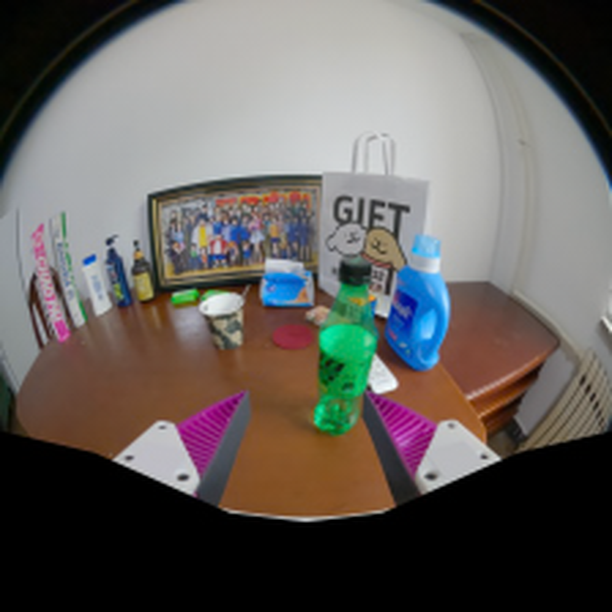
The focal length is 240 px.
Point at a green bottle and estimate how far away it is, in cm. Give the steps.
Position in the image: (348, 334)
Opposite edges: (320, 343), (374, 347)
Apparent size = √((374 - 320)² + (347 - 343)²) = 54 px
Actual size ≈ 5.6 cm
Depth = focal length × actual size / apparent size = 240 × 5.6 / 54 = 24.9 cm
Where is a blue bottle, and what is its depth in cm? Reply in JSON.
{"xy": [416, 323], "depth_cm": 41.1}
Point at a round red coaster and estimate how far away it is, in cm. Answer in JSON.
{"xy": [288, 337], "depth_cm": 52.5}
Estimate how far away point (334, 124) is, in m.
0.653
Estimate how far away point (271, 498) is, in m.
0.218
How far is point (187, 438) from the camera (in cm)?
8.9
